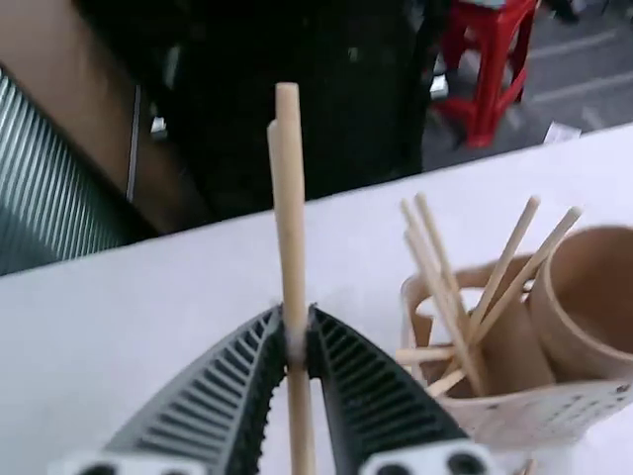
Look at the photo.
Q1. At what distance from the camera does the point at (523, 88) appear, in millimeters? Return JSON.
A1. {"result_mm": 1643}

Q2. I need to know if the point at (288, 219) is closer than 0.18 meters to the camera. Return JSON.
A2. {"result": true}

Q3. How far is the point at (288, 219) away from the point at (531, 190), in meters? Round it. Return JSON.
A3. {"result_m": 0.43}

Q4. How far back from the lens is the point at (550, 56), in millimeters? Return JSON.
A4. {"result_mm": 1737}

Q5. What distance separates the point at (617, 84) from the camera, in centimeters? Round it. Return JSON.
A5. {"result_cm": 161}

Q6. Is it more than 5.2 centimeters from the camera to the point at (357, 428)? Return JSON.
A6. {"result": true}

